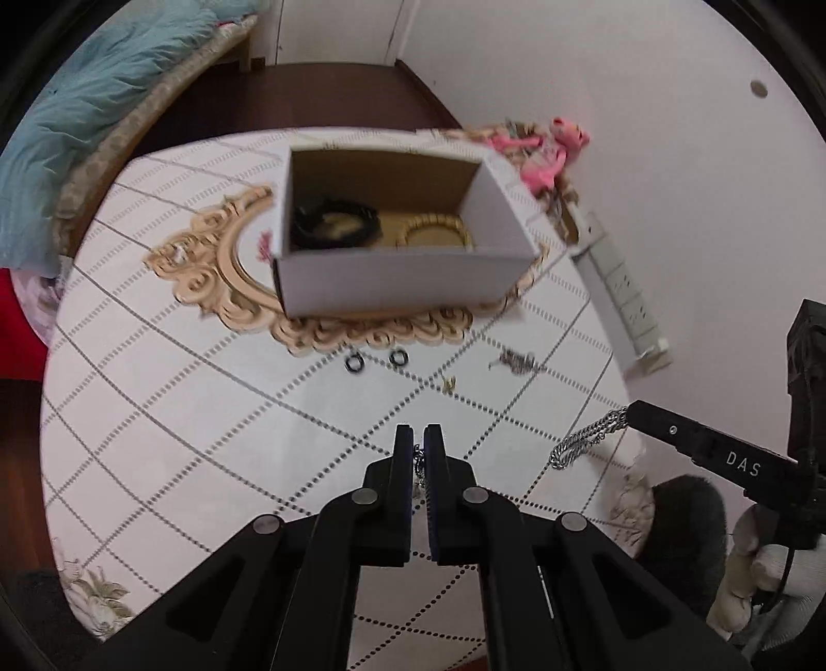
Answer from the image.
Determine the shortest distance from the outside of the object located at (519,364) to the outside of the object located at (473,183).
4.0 centimetres.
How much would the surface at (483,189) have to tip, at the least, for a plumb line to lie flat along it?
2 degrees.
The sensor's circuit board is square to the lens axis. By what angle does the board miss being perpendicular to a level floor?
59 degrees.
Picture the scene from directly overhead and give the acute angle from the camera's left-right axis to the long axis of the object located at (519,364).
7 degrees.
